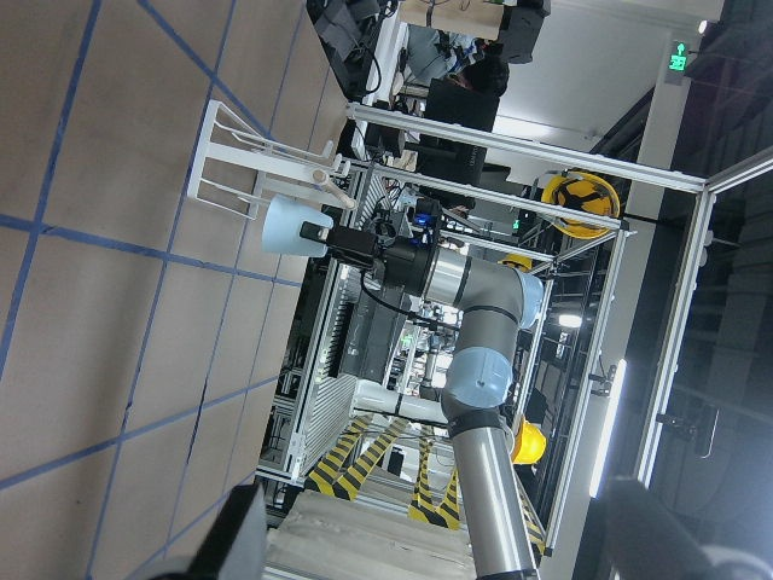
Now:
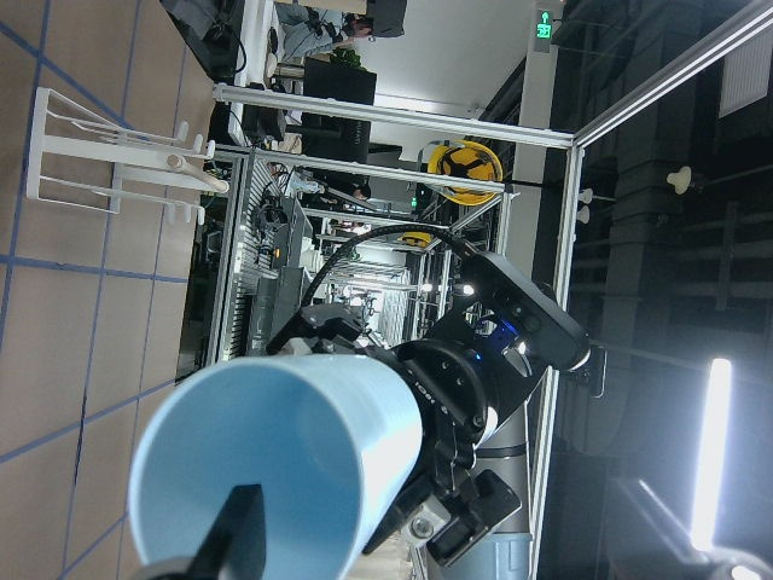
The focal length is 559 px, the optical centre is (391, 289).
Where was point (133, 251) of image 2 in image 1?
[261, 254]
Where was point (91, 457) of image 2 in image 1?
[202, 439]
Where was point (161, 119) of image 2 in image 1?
[299, 133]
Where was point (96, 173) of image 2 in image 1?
[242, 180]
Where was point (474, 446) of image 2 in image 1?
moved
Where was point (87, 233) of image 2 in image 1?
[228, 235]
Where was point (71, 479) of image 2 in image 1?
[185, 457]
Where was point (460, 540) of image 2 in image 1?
moved
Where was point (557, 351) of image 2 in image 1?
moved
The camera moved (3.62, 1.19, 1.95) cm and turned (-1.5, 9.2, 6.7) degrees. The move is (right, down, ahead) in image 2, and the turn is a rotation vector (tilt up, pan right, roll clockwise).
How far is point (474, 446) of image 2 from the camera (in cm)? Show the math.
Match in image 1: it moved, so can't triangulate
Depth ≈ 28.7 cm
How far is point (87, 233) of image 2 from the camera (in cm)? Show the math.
Match in image 1: (228, 235)
Lens distortion: small
With the camera's turn undone = (228, 235) rotated by (1.5, -9.2, -6.7) degrees = (118, 242)
Disparity in x = 118 − 87 = 31 px
Pixels from centre = 118 − 391 = -273 px
Depth = (focal length × move right − pixels from centre × move ahead) / disparity = (559 × 3.62 − (-273) × 1.95) / 31 = (2023.58 − (-532.35)) / 31 = 2555.93 / 31 = 82.4 cm
